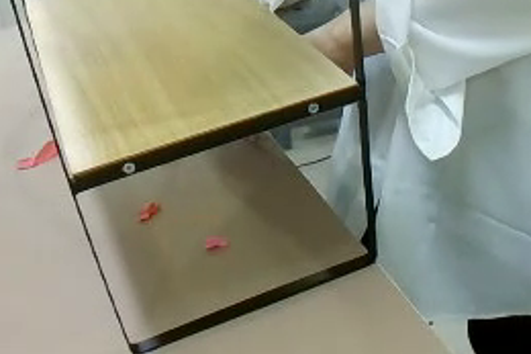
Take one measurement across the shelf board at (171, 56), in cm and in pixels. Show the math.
Physical span ≈ 19.9 cm
Edge pixels: (45, 97), (280, 21)
Span in pixels = sqrt((280 - 45)^2 + (97 - 21)^2) = 247 px
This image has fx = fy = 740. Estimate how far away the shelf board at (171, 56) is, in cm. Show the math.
Distance from the camera = focal length * physical span / span in pixels = 740 * 19.9 / 247 = 59.6 cm
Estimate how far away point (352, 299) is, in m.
0.557
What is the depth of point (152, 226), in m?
0.655
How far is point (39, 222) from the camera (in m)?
0.675
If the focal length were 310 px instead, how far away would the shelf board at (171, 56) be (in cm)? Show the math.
Distance from the camera = focal length * physical span / span in pixels = 310 * 19.9 / 247 = 25.0 cm
